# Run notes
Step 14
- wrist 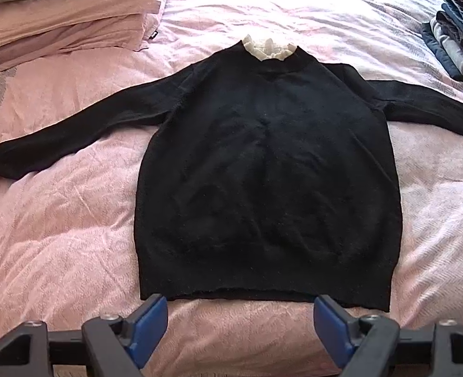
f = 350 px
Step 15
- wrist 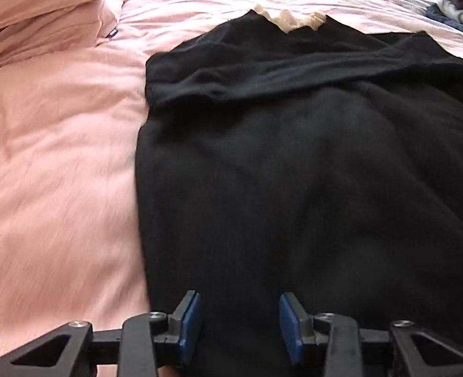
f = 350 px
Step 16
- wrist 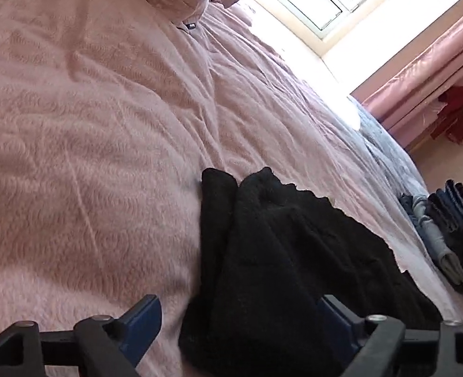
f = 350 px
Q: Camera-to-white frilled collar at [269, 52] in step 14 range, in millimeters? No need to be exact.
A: 741
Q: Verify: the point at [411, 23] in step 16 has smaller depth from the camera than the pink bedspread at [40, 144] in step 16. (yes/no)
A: no
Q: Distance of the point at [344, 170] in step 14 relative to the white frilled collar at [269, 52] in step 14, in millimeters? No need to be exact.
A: 350
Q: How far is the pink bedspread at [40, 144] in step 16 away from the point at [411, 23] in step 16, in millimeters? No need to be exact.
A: 2386
